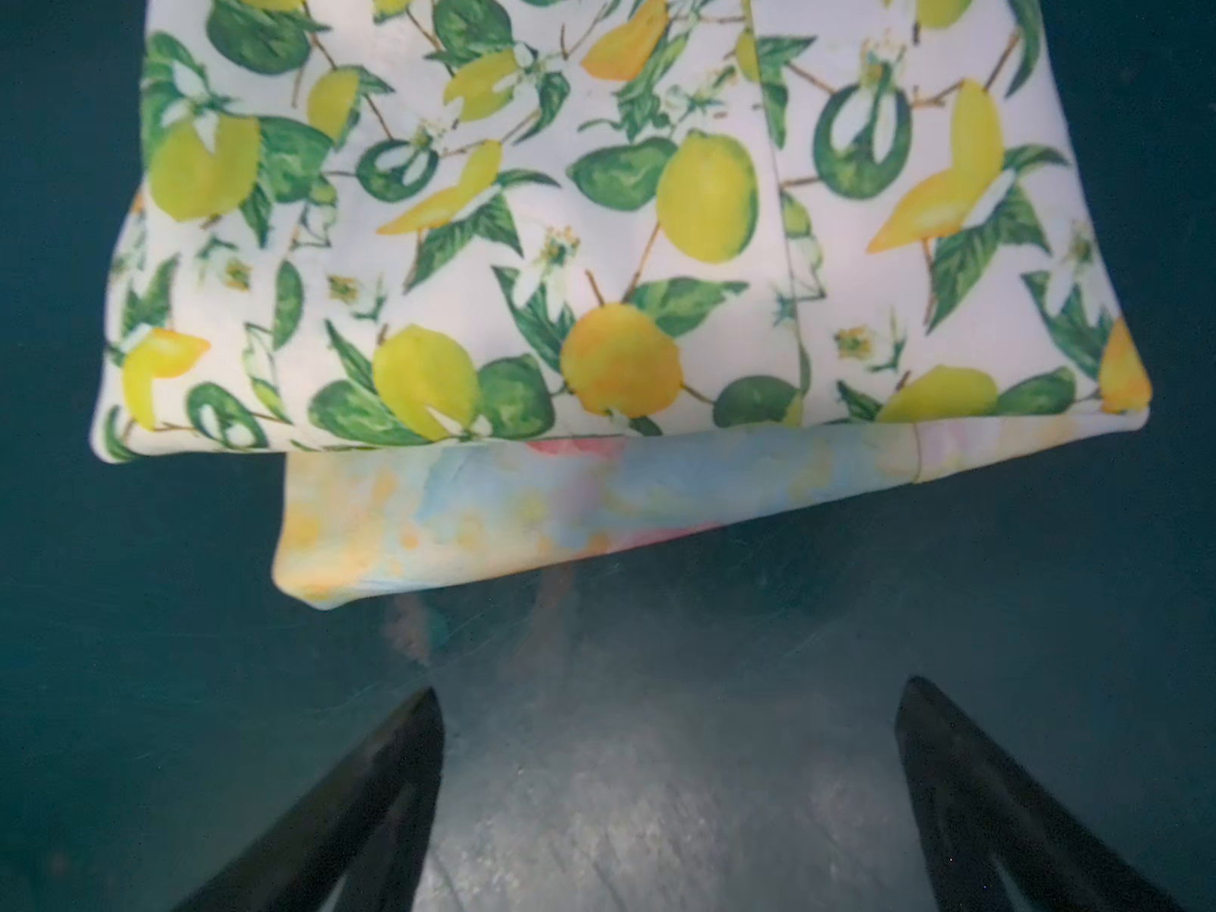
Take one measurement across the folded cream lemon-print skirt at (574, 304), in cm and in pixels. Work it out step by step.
True size ≈ 23.2 cm
Edge pixels: (106, 304), (1117, 304)
Apparent size = 1117 − 106 = 1011 px
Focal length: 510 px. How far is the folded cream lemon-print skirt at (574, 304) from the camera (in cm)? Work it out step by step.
Distance from the camera = focal length × true size ÷ apparent size = 510 × 23.2 ÷ 1011 = 11.7 cm
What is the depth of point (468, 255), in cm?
11.3
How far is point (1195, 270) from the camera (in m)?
0.152
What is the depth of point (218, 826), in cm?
16.2
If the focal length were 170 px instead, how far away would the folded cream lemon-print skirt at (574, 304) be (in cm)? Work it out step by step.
Distance from the camera = focal length × true size ÷ apparent size = 170 × 23.2 ÷ 1011 = 3.9 cm
